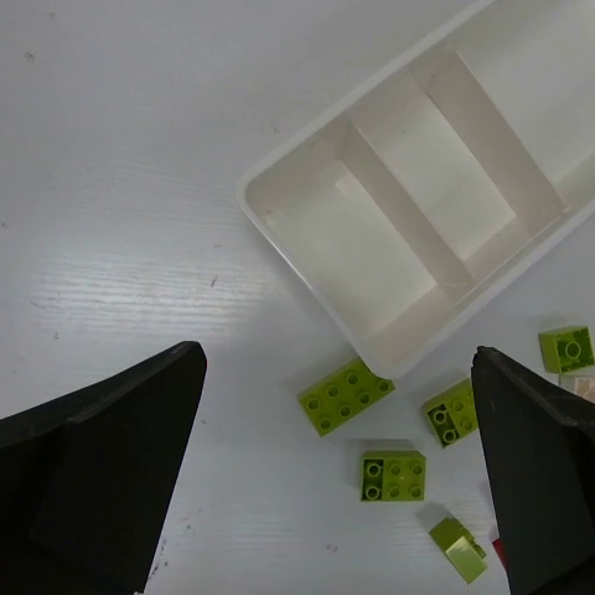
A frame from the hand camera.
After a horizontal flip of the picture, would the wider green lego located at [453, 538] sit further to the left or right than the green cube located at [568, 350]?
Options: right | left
right

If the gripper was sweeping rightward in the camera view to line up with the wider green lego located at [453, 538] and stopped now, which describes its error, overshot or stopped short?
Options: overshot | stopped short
stopped short

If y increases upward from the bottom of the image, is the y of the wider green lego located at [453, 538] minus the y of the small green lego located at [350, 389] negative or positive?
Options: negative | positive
negative

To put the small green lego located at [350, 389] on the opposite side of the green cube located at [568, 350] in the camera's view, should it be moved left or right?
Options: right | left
right

